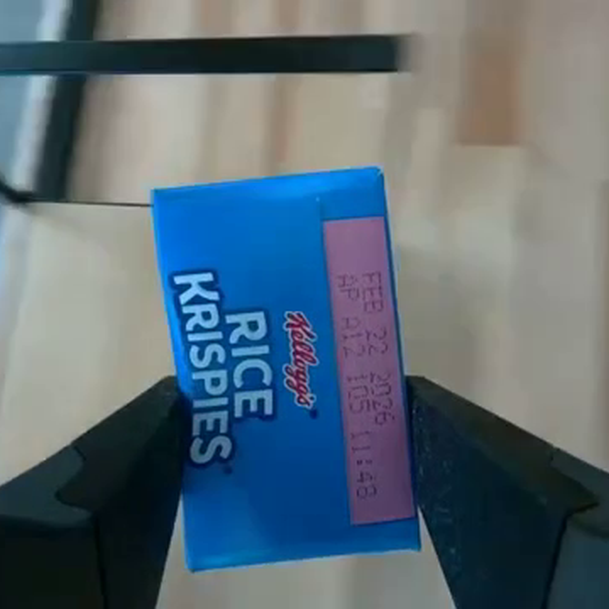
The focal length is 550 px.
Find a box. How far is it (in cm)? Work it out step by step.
Location: (273, 242)
Opposite edges: (267, 177), (303, 558)
Size in pixels = sqrt((303 - 267)^2 + (558 - 177)^2) = 383 px
Physical size ≈ 6.7 cm
Depth = focal length * physical size / size in pixels = 550 * 6.7 / 383 = 9.6 cm
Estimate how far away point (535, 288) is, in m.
0.296
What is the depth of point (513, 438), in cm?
7.8
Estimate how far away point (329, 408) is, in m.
0.096
